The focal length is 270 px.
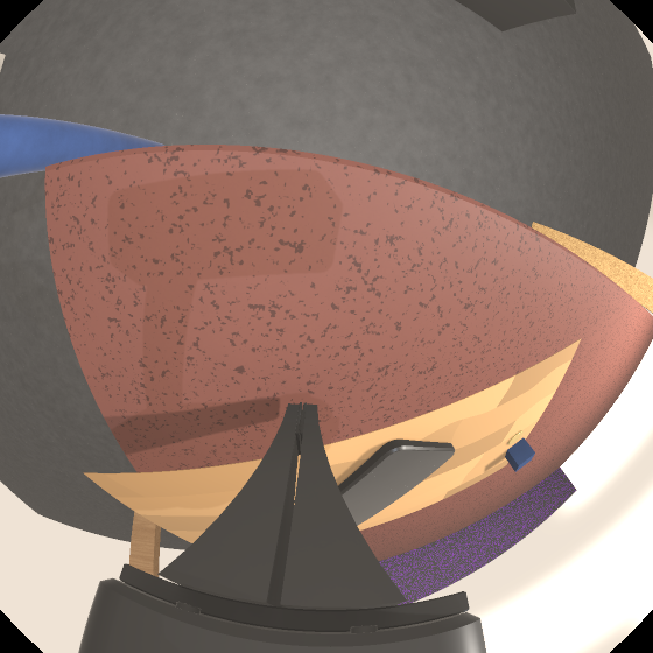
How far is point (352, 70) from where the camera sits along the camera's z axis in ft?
2.127

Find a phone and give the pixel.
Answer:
[391,475]

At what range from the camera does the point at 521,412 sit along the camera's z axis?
19.2 centimetres

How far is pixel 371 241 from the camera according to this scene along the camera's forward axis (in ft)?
0.270

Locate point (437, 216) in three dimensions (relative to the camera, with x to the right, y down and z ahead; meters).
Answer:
(0.039, -0.038, 0.082)

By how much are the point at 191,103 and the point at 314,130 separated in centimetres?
44.6

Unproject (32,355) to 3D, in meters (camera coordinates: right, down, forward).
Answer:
(-1.646, 0.160, 0.840)

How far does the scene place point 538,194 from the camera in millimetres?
1052

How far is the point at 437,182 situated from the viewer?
3.097ft

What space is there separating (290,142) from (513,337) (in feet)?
3.051

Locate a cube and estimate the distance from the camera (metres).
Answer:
(519, 454), 0.228 metres

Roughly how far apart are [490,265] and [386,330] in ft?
0.179

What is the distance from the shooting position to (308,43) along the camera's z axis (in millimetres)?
562

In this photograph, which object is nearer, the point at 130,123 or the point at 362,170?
the point at 362,170

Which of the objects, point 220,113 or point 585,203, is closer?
point 220,113

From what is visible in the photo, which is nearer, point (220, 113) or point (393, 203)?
point (393, 203)

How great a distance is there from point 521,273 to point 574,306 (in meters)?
0.089

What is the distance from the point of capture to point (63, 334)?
0.863 meters

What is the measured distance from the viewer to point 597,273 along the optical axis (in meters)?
0.126
